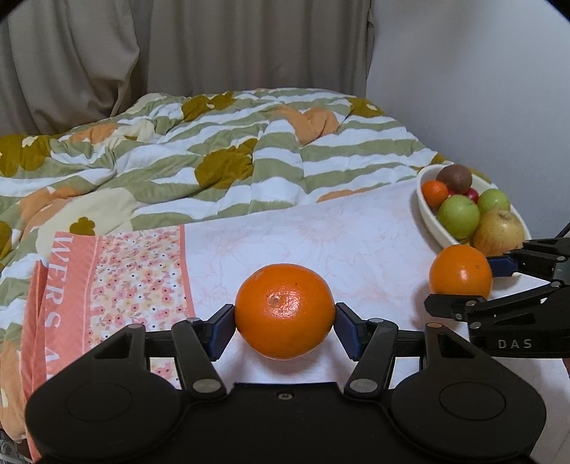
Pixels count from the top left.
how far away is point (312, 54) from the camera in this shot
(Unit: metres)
1.108 m
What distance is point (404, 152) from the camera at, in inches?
29.9 in
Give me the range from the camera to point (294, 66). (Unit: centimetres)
113.2 cm
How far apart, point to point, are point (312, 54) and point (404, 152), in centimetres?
81.2 cm
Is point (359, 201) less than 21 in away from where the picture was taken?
yes
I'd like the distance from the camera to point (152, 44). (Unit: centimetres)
76.9 cm
